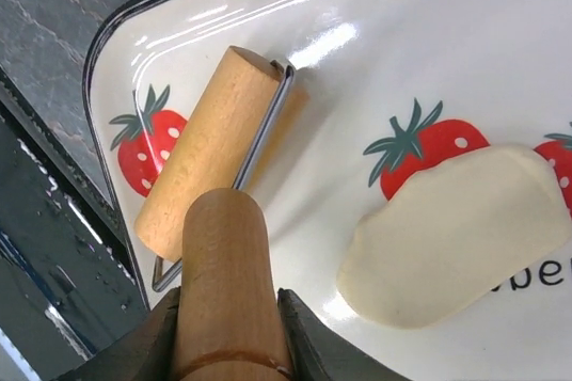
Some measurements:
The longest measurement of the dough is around ten centimetres.
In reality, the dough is six centimetres wide.
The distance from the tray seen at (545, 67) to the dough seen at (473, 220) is six centimetres.
